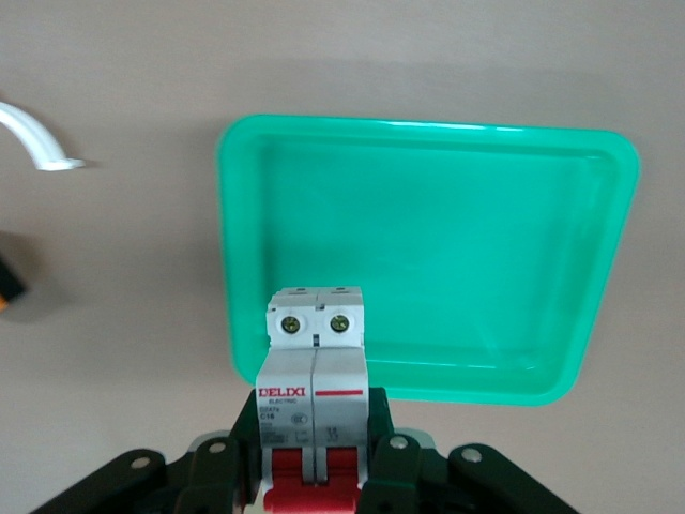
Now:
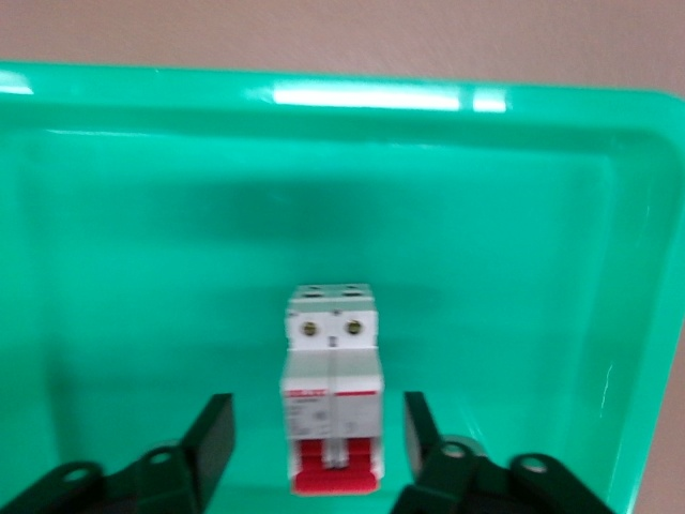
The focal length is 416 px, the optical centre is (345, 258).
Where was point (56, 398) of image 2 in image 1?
[267, 288]
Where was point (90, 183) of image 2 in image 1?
[299, 170]
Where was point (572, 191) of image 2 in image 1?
[565, 176]
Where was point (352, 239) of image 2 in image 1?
[440, 201]
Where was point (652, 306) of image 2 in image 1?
[602, 240]
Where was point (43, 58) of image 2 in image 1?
[281, 104]
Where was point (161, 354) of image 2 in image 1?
[328, 264]
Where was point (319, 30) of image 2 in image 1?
[431, 89]
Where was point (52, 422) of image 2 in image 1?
[264, 302]
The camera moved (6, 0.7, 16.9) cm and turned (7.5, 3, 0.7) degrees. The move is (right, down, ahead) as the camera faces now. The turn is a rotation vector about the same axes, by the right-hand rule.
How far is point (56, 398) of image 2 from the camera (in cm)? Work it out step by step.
Same point in image 1: (267, 288)
Lens distortion: small
Without the rotation = (267, 288) rotated by (-7.5, -3, -0.7) degrees = (243, 345)
Disparity in x = 243 - 56 = 187 px
Pixels from centre = 243 - 345 = -102 px
Depth = (focal length * move right - pixels from centre * move ahead) / disparity = (416 * 6 - (-102) * 16.9) / 187 = (2496 - (-1723.8)) / 187 = 4219.8 / 187 = 22.6 cm
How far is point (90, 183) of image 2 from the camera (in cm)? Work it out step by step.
Same point in image 1: (299, 170)
Lens distortion: small
Without the rotation = (299, 170) rotated by (-7.5, -3, -0.7) degrees = (277, 226)
Disparity in x = 277 - 90 = 187 px
Pixels from centre = 277 - 345 = -68 px
Depth = (focal length * move right - pixels from centre * move ahead) / disparity = (416 * 6 - (-68) * 16.9) / 187 = (2496 - (-1149.2)) / 187 = 3645.2 / 187 = 19.5 cm
